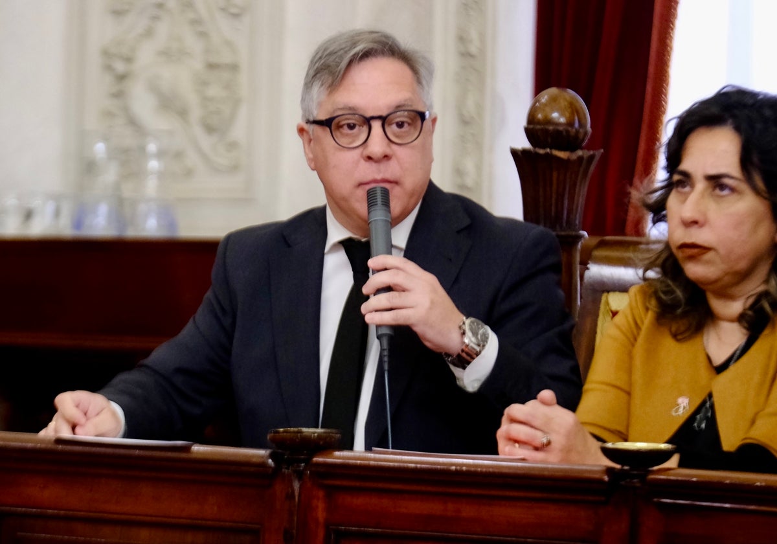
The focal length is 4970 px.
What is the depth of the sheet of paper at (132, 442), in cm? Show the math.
Opposite edges: (54, 440), (192, 447)
Actual span ≈ 13.0 cm
Span in pixels = sqrt((192 - 54)^2 + (447 - 440)^2) = 138 px
Depth = focal length * actual span / span in pixels = 4970 * 13.0 / 138 = 468.2 cm
